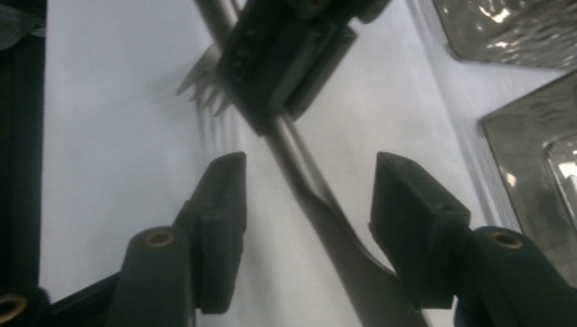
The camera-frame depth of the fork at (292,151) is 4.4in.
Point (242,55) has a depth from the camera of 3.8in.
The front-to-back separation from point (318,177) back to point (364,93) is 3.4in.
